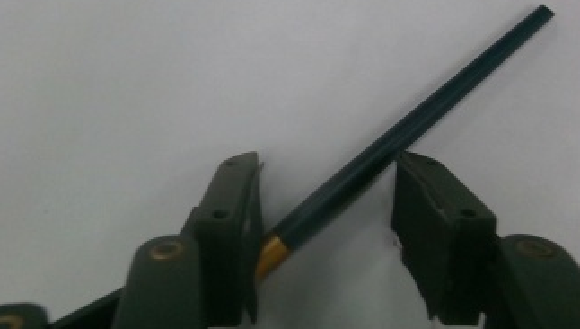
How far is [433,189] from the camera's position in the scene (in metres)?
0.076

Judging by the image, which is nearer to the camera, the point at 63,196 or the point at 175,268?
the point at 175,268

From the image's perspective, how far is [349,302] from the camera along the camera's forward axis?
0.356 feet

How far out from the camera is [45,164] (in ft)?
0.374

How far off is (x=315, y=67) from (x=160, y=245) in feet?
0.245

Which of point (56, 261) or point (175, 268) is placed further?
point (56, 261)

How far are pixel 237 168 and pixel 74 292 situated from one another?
0.064 meters

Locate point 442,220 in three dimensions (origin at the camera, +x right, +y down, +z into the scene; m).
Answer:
(0.028, 0.010, 0.070)

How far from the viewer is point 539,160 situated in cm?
11.5

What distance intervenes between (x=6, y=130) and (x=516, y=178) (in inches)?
5.98

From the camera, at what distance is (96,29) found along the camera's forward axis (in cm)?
12.1

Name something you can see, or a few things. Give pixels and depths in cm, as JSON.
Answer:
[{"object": "stick", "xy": [413, 124], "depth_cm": 11.4}]

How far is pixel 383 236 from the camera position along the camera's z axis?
11.1 cm

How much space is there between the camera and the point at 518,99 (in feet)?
0.386

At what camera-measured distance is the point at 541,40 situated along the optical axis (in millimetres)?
120

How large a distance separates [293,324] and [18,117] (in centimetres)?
10.1

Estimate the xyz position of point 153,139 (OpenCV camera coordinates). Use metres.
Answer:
(-0.040, -0.007, 0.115)
